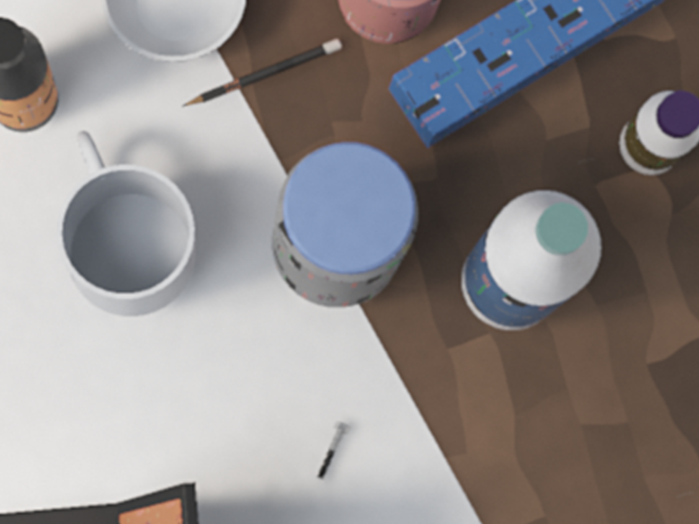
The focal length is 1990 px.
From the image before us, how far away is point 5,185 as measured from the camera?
137.3cm

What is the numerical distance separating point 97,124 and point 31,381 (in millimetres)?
183

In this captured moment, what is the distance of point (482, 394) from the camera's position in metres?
1.374

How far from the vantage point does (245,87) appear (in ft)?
4.583

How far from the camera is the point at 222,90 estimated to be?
1.386m

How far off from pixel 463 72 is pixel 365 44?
0.267 feet

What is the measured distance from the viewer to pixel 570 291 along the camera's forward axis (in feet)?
4.050

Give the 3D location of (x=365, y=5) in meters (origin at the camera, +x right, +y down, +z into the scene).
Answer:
(0.010, -0.172, 1.335)

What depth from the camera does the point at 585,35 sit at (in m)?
1.378

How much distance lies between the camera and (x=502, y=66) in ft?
4.495

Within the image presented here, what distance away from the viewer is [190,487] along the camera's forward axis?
1.161m

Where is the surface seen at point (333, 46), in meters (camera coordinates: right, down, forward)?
(-0.011, -0.151, 1.396)

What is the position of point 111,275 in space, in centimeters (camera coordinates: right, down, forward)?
(-16.2, 0.9, 136.4)

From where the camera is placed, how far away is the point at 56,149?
137.9 cm
